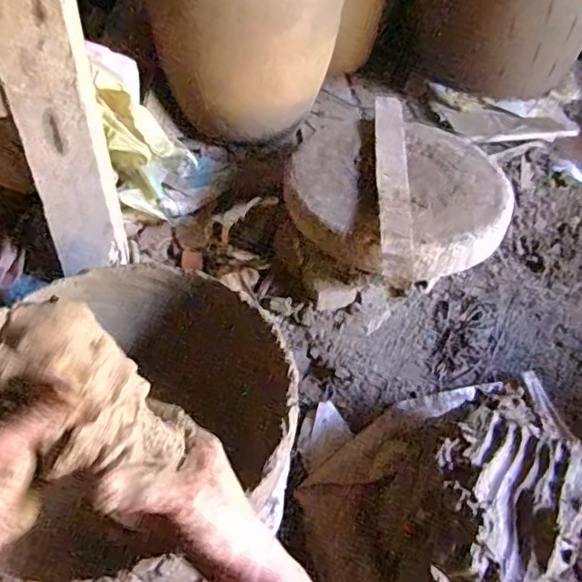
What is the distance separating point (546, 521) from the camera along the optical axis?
0.668 m

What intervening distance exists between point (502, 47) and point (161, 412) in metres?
1.098

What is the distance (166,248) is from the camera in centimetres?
101.5

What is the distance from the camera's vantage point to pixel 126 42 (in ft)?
3.634

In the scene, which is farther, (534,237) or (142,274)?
(534,237)

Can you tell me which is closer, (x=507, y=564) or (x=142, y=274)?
(x=507, y=564)

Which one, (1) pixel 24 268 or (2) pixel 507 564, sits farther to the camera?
(1) pixel 24 268

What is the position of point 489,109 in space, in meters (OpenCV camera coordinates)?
(0.448, -0.409, 1.221)

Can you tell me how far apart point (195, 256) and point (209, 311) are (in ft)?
0.894

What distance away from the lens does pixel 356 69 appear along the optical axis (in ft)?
4.536

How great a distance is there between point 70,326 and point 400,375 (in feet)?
2.327

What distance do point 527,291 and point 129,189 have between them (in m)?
0.779

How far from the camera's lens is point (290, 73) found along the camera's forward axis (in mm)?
1034

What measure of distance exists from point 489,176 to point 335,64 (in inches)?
24.94

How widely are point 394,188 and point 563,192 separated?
0.523 metres

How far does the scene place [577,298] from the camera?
1060mm

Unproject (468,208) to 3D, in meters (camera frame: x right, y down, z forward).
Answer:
(0.285, -0.133, 0.868)

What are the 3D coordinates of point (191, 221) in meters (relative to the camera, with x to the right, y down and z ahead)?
(-0.188, -0.132, 1.022)

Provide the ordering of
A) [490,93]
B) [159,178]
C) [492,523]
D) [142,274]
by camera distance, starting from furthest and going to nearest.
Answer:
[490,93]
[159,178]
[142,274]
[492,523]

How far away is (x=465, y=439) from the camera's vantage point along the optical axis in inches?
28.49

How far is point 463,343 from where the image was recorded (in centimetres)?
97.1

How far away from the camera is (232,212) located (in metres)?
1.027

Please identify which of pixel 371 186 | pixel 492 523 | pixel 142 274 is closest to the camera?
pixel 492 523
